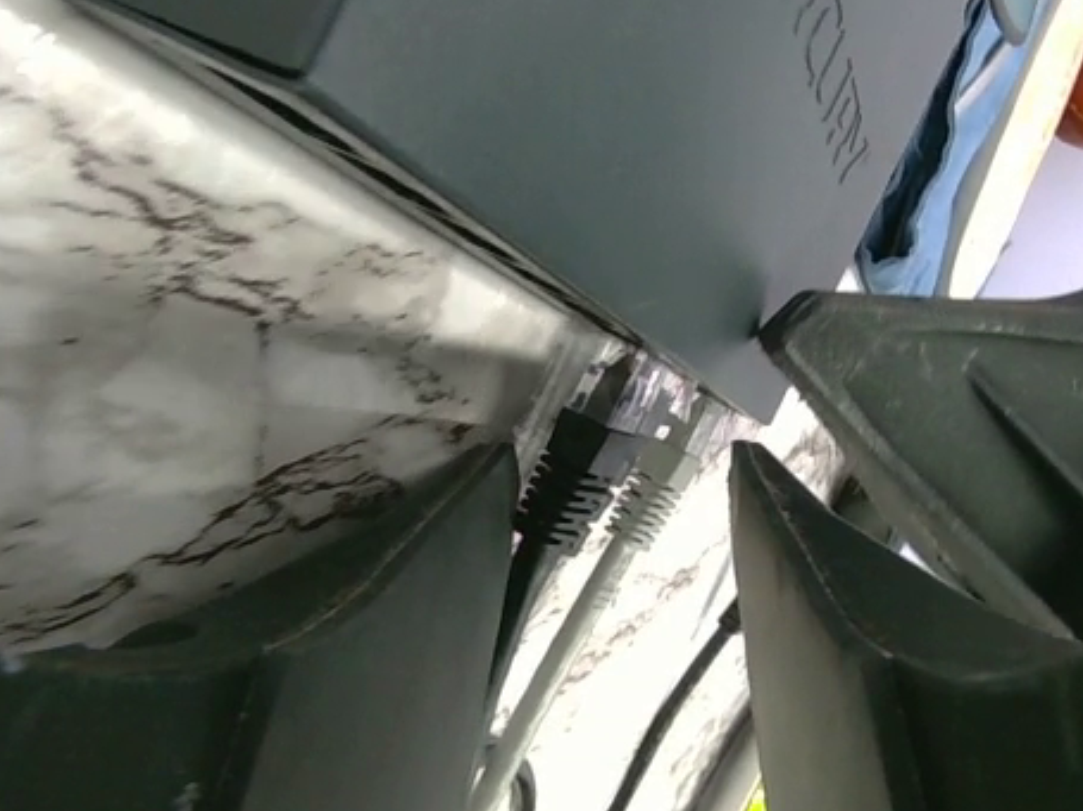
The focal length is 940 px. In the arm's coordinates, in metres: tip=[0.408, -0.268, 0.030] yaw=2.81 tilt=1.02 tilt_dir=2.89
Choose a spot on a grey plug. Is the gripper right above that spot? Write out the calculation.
Grey plug: at (653, 469)
Going straight down, the gripper lands at: (586, 455)
Error right in the picture ≈ 0.015 m
Error up in the picture ≈ -0.020 m
Picture right, in the arm's axes = (cos(yaw), sin(yaw)) = (cos(2.81), sin(2.81)) = (-0.946, 0.326)
Picture up, in the arm's axes = (-sin(yaw), cos(yaw)) = (-0.326, -0.946)
Move = error right × picture right + error up × picture up = 0.015 × (-0.946, 0.326) + (-0.020) × (-0.326, -0.946) = (-0.008, 0.024) m
New position = tip + move = (0.408, -0.268) + (-0.008, 0.024) = (0.400, -0.244) m
Length of the move = √((-0.008)² + 0.024²) = 0.025 m
Lined up (within 0.02 m)? 0.025 ≥ 0.02, so no
